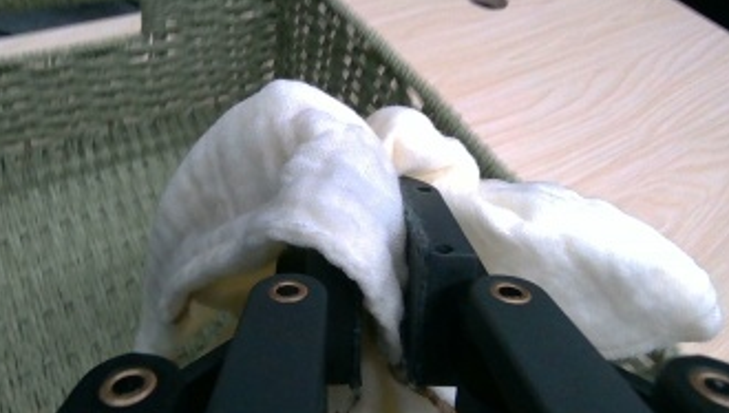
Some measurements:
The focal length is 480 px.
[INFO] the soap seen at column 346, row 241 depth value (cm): not in this picture
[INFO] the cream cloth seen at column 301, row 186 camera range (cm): 9.1
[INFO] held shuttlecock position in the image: no held shuttlecock visible
